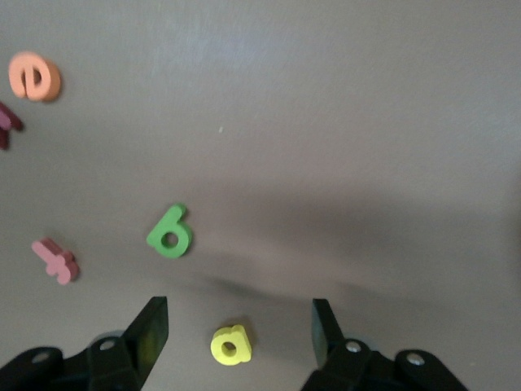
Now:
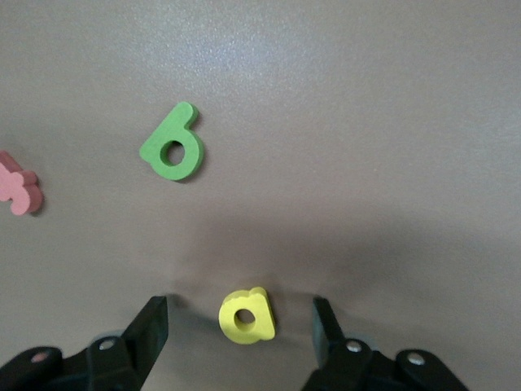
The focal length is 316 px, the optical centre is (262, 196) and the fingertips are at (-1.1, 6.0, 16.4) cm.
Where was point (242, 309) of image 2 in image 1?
[226, 342]
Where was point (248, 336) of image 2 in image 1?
[232, 359]
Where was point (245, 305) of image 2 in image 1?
[228, 339]
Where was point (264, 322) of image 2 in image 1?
[243, 349]
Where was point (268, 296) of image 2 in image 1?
[245, 330]
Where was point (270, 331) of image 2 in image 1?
[247, 356]
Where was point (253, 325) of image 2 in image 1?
[235, 352]
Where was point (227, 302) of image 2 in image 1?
[216, 338]
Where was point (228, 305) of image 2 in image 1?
[216, 339]
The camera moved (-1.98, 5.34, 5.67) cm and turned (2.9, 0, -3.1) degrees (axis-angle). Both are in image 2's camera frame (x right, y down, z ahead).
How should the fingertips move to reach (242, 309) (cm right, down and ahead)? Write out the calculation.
In image 1: (226, 342)
Lens distortion: small
Without the rotation = (226, 342) rotated by (-2.9, 0, 3.1) degrees = (217, 360)
Disparity in y = 360 - 309 = 51 px
Pixels from centre = 360 - 196 = 164 px
Depth = (focal length * move down - pixels from centre * move ahead) / disparity = (316 * 5.34 - 164 * 5.67) / 51 = (1687.44 - 929.88) / 51 = 757.56 / 51 = 14.9 cm
Right of the camera = (x - centre x) * depth / focal length = (242 - 262) * 14.9 / 316 = -0.9 cm
Down from the camera = (y - centre y) * depth / focal length = (309 - 196) * 14.9 / 316 = 5.3 cm
From the fingertips = (right, down, depth) - fingertips = (-0.9, 5.3, 14.9) - (-1.1, 6.0, 16.4) = (0.2, -0.7, -1.5) cm
If I closed now, would that point be between the fingertips? yes
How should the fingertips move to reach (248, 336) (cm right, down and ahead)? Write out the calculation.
In image 1: (232, 359)
Lens distortion: small
Without the rotation = (232, 359) rotated by (-2.9, 0, 3.1) degrees = (222, 378)
Disparity in y = 378 - 336 = 42 px
Pixels from centre = 378 - 196 = 182 px
Depth = (focal length * move down - pixels from centre * move ahead) / disparity = (316 * 5.34 - 182 * 5.67) / 42 = (1687.44 - 1031.94) / 42 = 655.5 / 42 = 15.6 cm
Right of the camera = (x - centre x) * depth / focal length = (248 - 262) * 15.6 / 316 = -0.7 cm
Down from the camera = (y - centre y) * depth / focal length = (336 - 196) * 15.6 / 316 = 6.9 cm
From the fingertips = (right, down, depth) - fingertips = (-0.7, 6.9, 15.6) - (-1.1, 6.0, 16.4) = (0.4, 0.9, -0.8) cm
If I closed now, would that point be between the fingertips? yes
